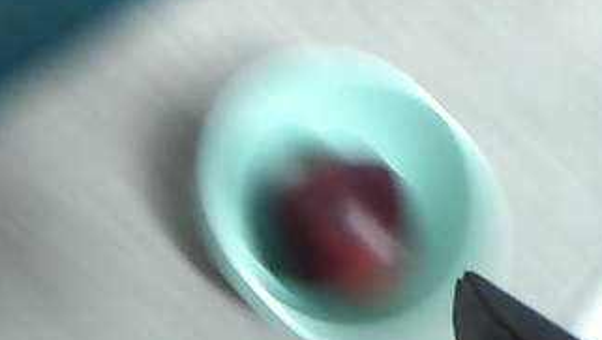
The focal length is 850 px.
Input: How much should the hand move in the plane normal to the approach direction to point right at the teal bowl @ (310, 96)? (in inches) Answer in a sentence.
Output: Move the gripper 1.6 inches right and 2.9 inches down.
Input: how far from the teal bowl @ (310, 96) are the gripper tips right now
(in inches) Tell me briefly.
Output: Estimated at 11.5 inches.
